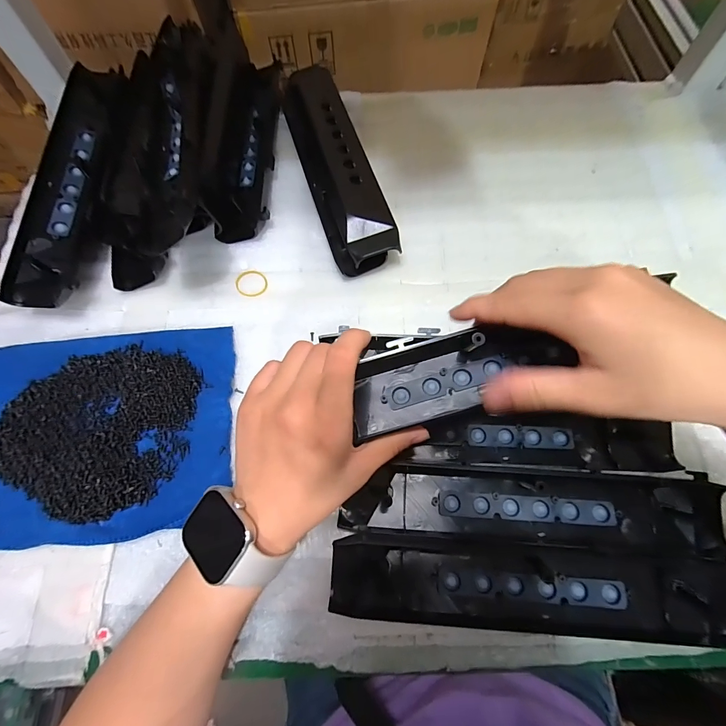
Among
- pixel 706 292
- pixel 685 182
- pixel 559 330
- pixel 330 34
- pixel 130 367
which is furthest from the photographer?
pixel 330 34

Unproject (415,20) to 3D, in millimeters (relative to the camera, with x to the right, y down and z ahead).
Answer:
(111, -723, 780)

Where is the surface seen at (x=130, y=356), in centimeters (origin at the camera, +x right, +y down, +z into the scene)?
(-20.3, -0.6, 32.3)

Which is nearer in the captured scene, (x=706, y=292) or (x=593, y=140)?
(x=706, y=292)

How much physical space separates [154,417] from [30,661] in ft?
0.580

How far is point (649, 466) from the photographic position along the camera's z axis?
28.4 cm

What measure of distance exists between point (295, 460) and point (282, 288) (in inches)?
7.91

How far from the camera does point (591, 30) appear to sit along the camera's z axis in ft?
2.798

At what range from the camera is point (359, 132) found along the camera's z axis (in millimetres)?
427

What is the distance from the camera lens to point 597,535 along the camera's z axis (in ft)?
0.885

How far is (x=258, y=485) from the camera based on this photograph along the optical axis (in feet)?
0.710

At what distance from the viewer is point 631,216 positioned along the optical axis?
383 mm

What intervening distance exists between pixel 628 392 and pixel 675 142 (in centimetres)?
40.8

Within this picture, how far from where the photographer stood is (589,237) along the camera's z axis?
37.3 centimetres

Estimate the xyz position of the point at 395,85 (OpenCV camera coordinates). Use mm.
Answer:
(76, -653, 870)

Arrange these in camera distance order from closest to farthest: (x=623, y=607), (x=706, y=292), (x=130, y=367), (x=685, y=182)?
(x=623, y=607)
(x=130, y=367)
(x=706, y=292)
(x=685, y=182)

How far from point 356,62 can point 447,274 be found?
0.765 meters

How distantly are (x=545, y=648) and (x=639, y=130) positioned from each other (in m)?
0.522

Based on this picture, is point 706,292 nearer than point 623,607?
No

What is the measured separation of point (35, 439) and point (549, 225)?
19.74 inches

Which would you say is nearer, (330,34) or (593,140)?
(593,140)

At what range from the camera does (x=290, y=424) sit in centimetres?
20.5

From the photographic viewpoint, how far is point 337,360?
208mm
